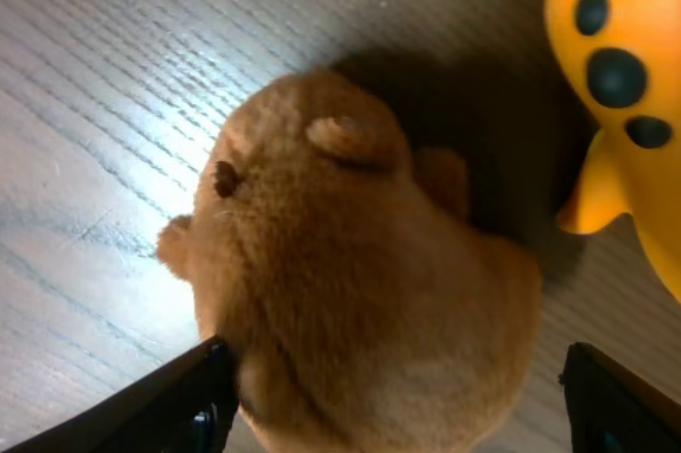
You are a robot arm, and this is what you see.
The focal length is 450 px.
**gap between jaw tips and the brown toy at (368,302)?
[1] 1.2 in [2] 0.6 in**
[2]

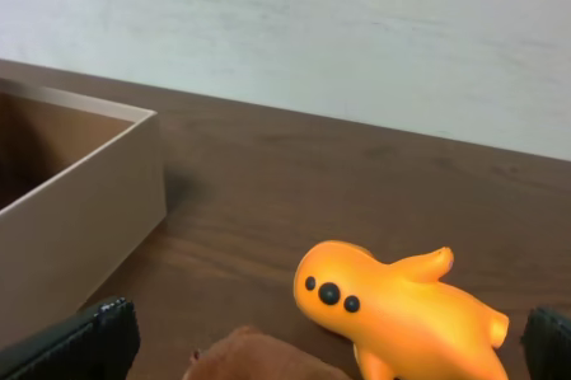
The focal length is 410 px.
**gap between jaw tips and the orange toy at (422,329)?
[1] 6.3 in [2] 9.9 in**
[1]

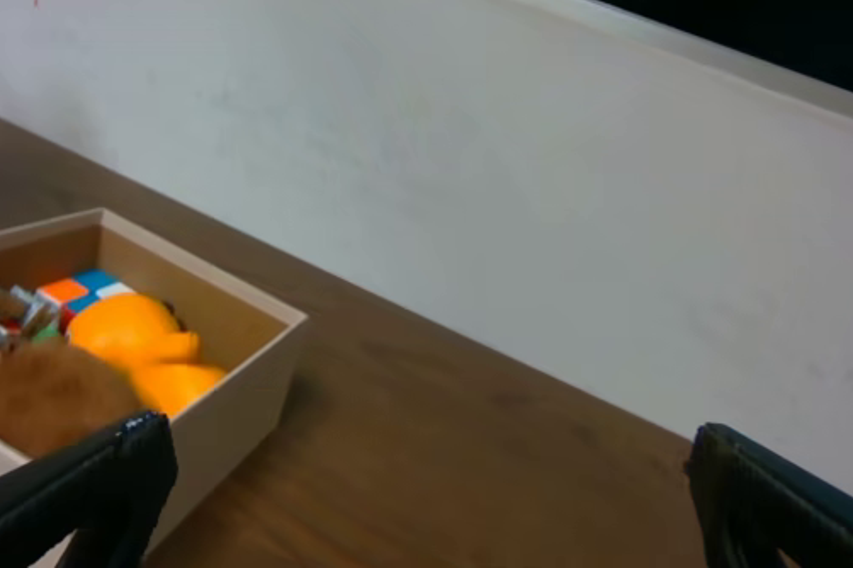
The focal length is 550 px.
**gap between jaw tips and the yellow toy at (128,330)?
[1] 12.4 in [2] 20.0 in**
[1]

